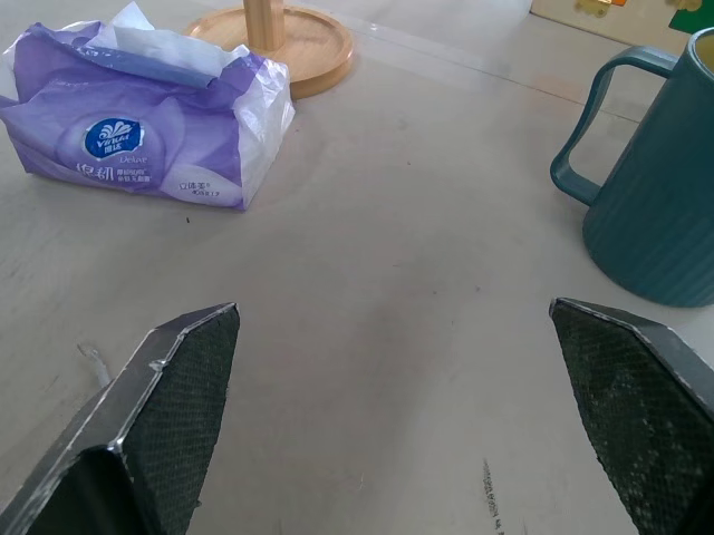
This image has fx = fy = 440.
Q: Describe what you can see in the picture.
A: Two black gripper fingers are held over a pale tabletop with a purple and white tissue pack, a round wooden base with a post, and a dark teal mug on it.
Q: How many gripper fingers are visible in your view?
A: Two fingers
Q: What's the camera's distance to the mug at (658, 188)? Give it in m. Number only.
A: 0.173
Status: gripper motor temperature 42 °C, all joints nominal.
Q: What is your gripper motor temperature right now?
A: My gripper motor temperature is 42 °C.
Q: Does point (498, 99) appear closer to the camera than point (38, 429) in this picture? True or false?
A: false
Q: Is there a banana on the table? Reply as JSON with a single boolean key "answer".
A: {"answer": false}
